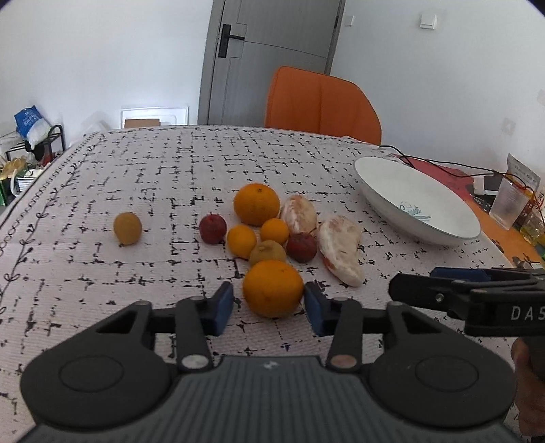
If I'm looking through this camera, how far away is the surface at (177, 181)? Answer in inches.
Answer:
10.6 in.
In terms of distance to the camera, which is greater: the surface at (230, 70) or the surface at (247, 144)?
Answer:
The surface at (230, 70).
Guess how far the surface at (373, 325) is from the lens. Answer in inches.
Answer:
3.6 in.
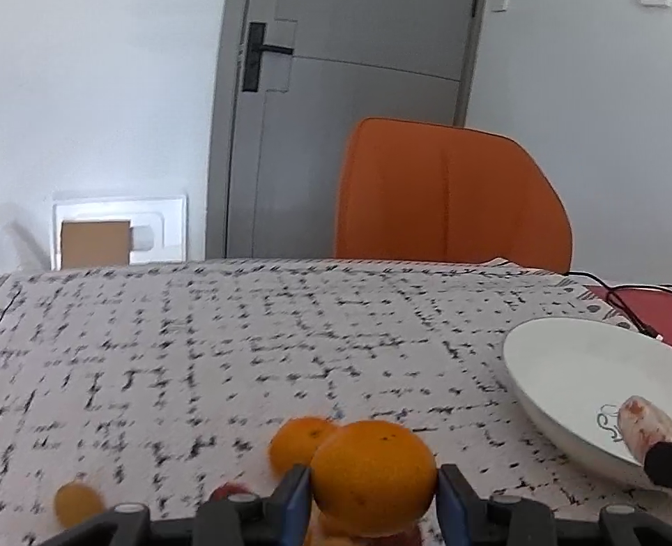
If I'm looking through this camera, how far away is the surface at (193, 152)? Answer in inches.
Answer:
64.1 in.
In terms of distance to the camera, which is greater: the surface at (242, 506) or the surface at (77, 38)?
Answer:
The surface at (77, 38).
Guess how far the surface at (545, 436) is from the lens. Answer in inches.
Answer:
11.9 in.
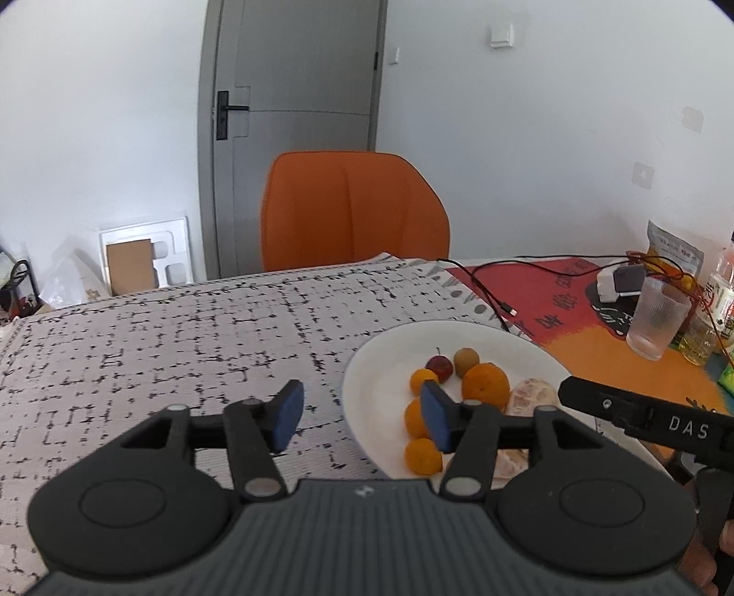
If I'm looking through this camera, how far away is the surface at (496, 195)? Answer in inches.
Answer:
39.2 in.
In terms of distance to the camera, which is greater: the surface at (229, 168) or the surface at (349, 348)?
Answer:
The surface at (229, 168).
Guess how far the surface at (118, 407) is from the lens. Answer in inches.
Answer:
8.9 in.
